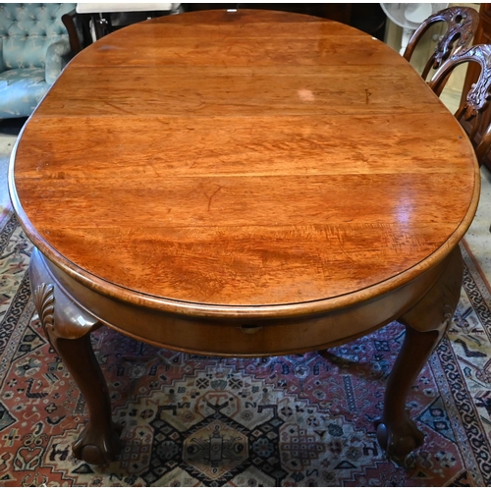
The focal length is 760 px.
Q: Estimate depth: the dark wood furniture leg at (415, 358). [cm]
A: About 207.4 cm
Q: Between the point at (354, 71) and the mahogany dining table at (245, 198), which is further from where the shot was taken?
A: The point at (354, 71)
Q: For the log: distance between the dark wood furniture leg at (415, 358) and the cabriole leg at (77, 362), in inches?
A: About 36.2 in
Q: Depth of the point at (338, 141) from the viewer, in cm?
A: About 212.2 cm
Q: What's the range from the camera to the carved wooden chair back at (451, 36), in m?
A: About 2.613 m
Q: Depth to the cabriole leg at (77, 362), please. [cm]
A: About 206.6 cm
